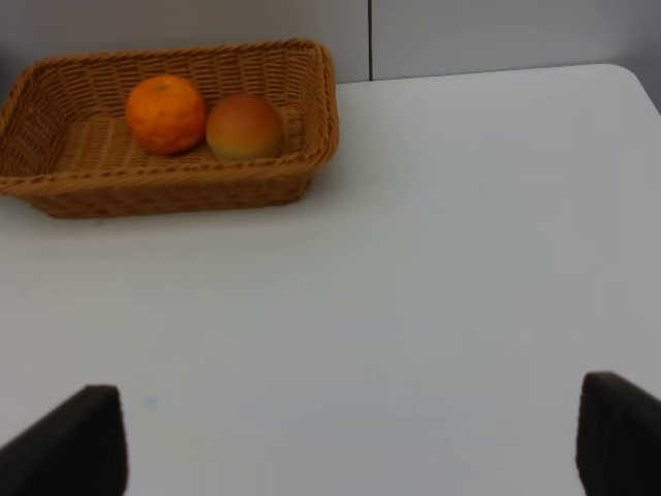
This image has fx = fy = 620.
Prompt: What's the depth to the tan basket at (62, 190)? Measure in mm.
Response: Somewhere near 486 millimetres.

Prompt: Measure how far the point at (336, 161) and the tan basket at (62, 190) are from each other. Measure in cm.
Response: They're about 24.3 centimetres apart.

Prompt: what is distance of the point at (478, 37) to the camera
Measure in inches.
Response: About 25.5 inches.

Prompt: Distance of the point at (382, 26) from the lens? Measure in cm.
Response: 63.3 centimetres or so.

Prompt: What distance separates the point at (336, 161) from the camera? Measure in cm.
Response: Looks like 59.6 centimetres.

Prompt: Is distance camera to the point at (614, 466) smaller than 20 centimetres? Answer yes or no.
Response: yes

